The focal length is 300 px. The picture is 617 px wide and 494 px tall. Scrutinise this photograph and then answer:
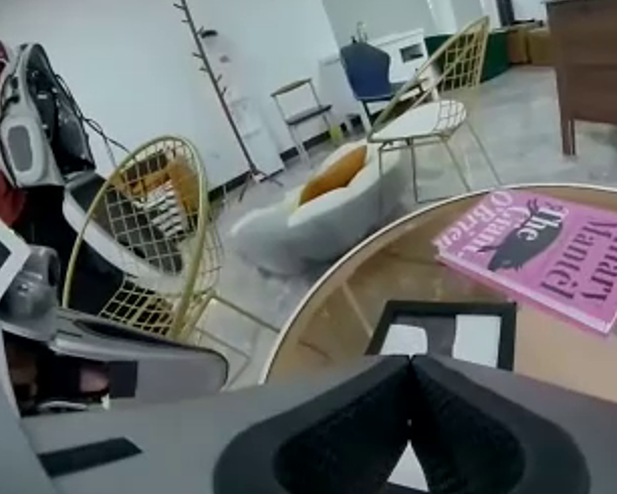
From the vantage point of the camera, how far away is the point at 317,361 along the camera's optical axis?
0.385 m

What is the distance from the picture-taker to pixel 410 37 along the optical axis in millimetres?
2431

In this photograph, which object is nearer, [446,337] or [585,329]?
[585,329]

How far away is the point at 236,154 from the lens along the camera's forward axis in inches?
114.77

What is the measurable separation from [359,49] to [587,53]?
1.647 m

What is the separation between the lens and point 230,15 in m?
2.387

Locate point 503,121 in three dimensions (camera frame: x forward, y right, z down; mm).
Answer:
(1649, 1275, -847)

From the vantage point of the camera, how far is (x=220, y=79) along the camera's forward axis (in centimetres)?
244.7

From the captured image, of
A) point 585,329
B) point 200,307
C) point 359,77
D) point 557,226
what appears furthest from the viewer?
point 359,77

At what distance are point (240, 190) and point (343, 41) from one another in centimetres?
183.8

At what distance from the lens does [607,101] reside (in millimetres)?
718

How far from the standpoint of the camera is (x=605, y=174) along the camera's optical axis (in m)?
0.820

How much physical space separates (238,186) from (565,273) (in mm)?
2978

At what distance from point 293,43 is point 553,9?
2.438 meters

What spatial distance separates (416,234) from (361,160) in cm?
86.9

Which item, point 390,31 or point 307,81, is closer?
point 307,81

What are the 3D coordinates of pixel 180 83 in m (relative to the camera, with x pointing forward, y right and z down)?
(2.548, -1.208, -1.379)

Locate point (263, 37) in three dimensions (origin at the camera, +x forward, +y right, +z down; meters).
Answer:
(2.537, -0.531, -1.896)

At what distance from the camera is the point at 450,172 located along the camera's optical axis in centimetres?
141.9

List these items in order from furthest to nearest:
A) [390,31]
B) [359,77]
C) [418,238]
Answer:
[390,31] → [359,77] → [418,238]

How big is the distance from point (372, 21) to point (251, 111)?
1.701 m

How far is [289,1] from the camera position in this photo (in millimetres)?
2447

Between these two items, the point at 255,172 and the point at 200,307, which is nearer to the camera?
the point at 200,307
